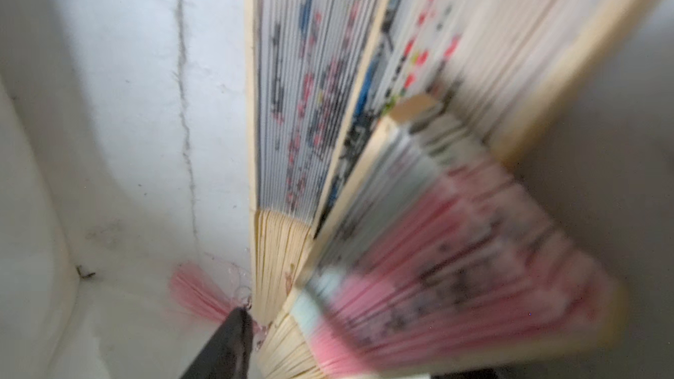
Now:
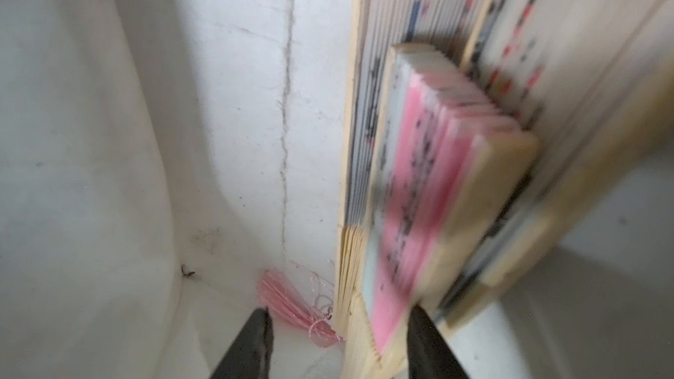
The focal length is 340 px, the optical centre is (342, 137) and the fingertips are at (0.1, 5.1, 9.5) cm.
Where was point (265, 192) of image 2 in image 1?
[168, 177]
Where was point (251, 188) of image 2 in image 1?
[151, 174]
